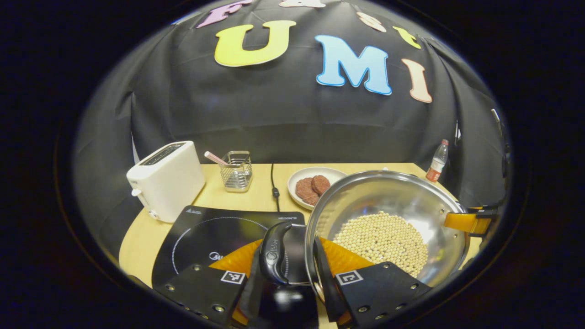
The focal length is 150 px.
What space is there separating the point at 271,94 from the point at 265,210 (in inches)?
18.10

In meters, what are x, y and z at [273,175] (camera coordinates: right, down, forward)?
(-0.068, 0.032, 0.530)

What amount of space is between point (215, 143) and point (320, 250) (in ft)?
2.009

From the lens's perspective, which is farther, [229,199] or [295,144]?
[295,144]

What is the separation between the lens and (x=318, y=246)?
0.112m

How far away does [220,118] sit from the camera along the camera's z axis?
51.0 cm

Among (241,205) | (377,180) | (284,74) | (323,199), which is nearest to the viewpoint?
(323,199)

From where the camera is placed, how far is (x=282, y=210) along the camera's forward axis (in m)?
0.372

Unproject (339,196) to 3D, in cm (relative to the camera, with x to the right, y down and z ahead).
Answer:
(6.9, 4.8, 20.1)

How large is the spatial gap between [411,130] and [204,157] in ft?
3.482

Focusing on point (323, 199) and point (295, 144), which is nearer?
point (323, 199)

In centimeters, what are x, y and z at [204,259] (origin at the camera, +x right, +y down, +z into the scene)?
(-14.6, 17.4, 16.0)

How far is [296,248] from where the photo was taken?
0.672ft

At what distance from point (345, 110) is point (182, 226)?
0.687 metres

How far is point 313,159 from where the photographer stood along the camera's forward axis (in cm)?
64.7

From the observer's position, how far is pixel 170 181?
0.266 meters

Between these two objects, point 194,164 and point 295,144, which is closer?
point 194,164

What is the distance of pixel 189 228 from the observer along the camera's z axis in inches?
8.63

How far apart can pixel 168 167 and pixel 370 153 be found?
0.780m

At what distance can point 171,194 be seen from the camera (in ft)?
0.866

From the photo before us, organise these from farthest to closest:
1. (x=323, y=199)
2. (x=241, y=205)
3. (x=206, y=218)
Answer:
(x=241, y=205)
(x=206, y=218)
(x=323, y=199)

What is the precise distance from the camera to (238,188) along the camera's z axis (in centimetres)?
42.0

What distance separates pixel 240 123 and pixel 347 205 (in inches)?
20.12
